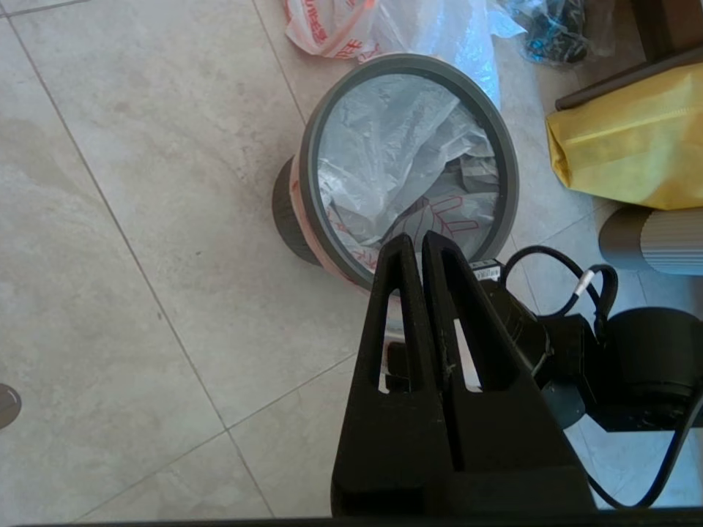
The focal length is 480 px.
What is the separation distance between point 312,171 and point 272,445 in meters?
0.480

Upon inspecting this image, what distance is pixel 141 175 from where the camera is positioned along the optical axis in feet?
2.226

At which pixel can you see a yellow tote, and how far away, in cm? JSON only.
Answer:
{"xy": [679, 138], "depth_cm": 74.0}

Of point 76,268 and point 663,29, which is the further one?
point 663,29

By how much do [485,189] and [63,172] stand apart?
54.6 centimetres

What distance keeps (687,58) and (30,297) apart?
0.990m

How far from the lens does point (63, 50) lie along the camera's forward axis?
64.8 cm

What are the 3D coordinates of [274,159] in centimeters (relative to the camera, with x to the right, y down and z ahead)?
(-11.8, -16.1, 74.3)

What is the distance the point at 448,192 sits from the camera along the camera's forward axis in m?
0.574

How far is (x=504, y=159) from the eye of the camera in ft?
1.738

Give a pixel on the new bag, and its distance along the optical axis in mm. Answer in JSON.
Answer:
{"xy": [393, 147], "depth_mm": 528}

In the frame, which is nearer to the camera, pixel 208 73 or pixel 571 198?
pixel 208 73

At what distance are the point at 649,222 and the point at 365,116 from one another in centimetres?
68.4

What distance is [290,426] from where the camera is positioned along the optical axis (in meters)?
0.748

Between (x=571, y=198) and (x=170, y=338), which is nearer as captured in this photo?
(x=170, y=338)

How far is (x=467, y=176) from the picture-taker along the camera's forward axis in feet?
1.850

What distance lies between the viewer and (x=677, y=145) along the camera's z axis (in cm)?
74.7

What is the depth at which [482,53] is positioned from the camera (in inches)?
28.26

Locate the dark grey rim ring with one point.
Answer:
[407,62]

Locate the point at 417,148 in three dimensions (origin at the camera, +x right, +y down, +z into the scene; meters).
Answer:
(0.075, -0.132, 0.541)
